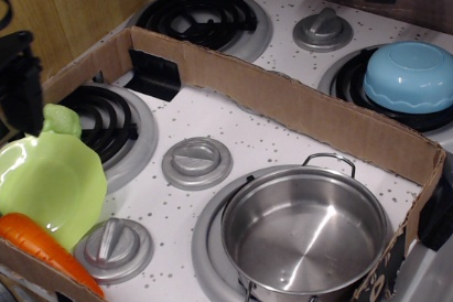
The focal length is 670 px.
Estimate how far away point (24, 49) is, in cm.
42.5
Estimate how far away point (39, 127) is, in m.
0.451
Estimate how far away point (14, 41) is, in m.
0.416
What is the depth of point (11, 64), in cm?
41.8
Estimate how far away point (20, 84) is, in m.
0.420
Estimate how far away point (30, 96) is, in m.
0.428
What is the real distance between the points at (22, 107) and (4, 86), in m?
0.022
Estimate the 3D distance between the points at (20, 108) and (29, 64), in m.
0.032
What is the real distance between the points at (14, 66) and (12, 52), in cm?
1.2
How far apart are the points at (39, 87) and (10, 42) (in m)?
0.033
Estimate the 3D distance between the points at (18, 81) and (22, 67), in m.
0.009
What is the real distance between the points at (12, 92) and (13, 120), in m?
0.030
